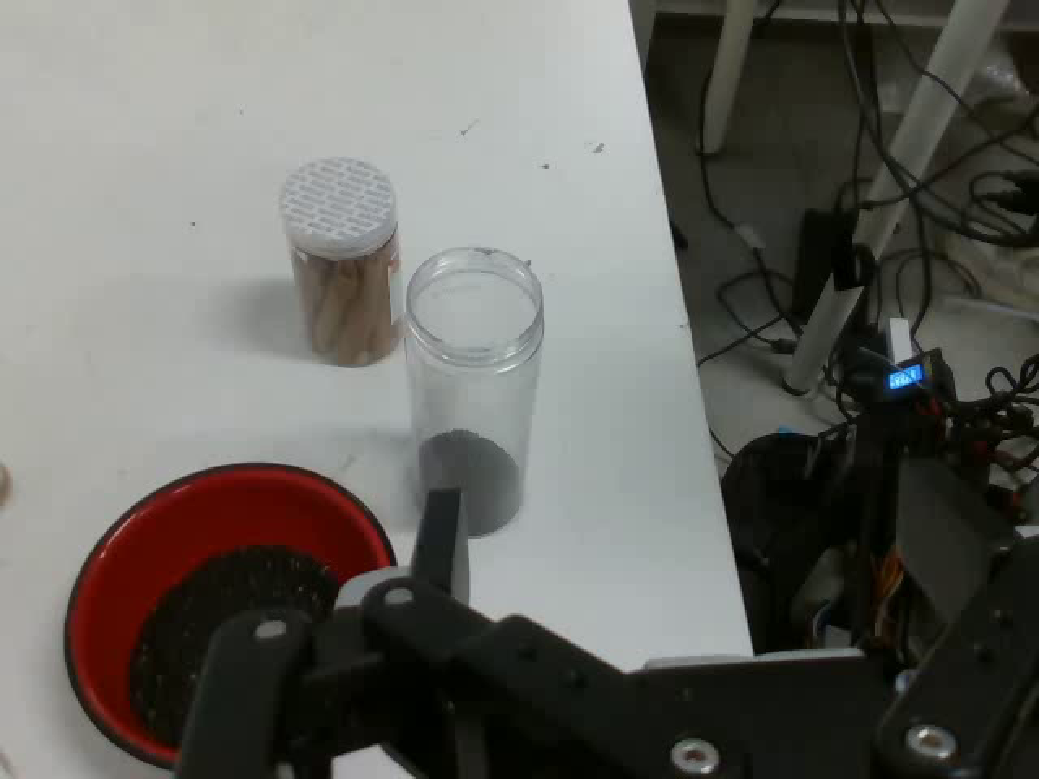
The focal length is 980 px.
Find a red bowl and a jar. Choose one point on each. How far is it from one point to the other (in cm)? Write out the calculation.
Red bowl: pixel (250, 503), depth ≈ 52.1 cm
Jar: pixel (336, 202), depth ≈ 54.3 cm
Offset across the image ≈ 16.9 cm
Depth offset = 54.3 − 52.1 = 2.2 cm
Straight-line distance = √(offset across the image² + depth offset²) = √(16.9² + 2.2²) = 17.0 cm
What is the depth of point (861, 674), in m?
0.116
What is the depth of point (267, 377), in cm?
61.7
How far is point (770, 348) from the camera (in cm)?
134.8
